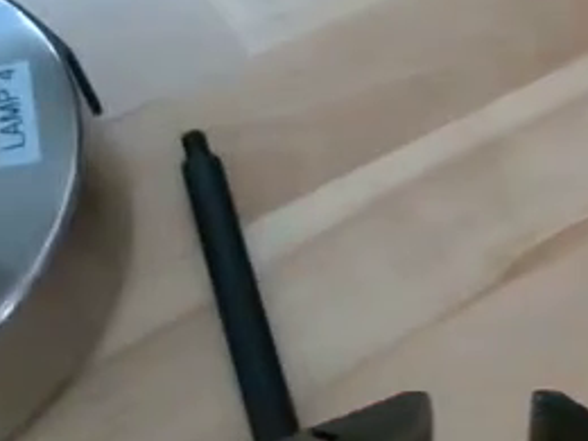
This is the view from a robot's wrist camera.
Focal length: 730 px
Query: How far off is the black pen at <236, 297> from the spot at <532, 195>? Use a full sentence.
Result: The Euclidean distance from the spot at <532, 195> to the black pen at <236, 297> measures 79 mm.
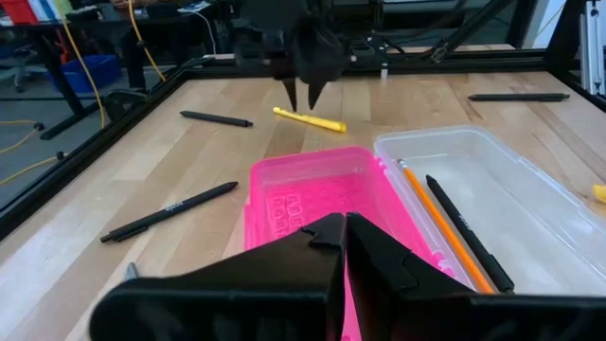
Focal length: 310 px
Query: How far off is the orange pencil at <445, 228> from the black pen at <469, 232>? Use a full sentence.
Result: The Euclidean distance from the black pen at <469, 232> to the orange pencil at <445, 228> measures 19 mm.
